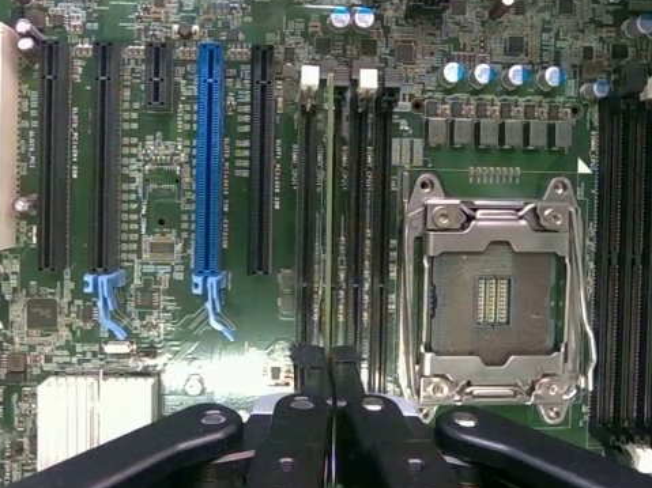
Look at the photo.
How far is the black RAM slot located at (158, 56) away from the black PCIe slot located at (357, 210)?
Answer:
approx. 100 mm
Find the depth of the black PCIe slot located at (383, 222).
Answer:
approx. 218 mm
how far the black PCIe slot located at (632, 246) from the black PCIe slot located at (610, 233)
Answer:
approx. 11 mm
